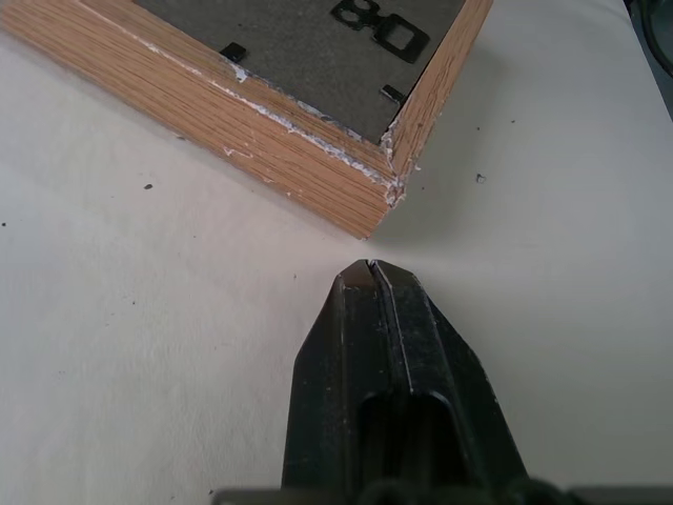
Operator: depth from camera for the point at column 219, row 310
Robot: 3.9 in.
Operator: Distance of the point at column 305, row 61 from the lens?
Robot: 4.0 in.
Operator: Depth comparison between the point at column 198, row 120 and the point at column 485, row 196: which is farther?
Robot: The point at column 485, row 196.
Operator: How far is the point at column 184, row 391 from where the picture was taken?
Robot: 3.5 in.
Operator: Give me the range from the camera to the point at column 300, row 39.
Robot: 4.1 in.
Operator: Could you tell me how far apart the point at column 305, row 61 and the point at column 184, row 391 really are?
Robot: 3.2 in.
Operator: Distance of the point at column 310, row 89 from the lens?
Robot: 3.7 in.
